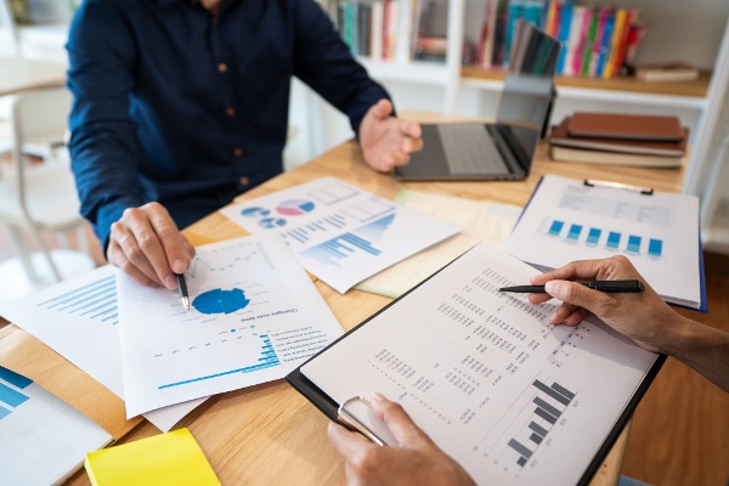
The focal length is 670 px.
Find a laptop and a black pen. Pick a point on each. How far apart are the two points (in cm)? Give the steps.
Laptop: pixel (508, 128), depth ≈ 115.0 cm
Black pen: pixel (588, 284), depth ≈ 66.5 cm
Gap in the image plane ≈ 24.0 cm
Depth gap = 115.0 − 66.5 = 48.5 cm
Distance = √(gap in the image plane² + depth gap²) = √(24.0² + 48.5²) = 54.1 cm
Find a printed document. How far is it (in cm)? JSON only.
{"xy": [340, 229], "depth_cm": 87.5}
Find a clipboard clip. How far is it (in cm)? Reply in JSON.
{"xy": [619, 186], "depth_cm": 97.5}
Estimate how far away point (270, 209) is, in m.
0.925
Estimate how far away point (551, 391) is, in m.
0.608
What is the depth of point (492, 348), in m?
0.641
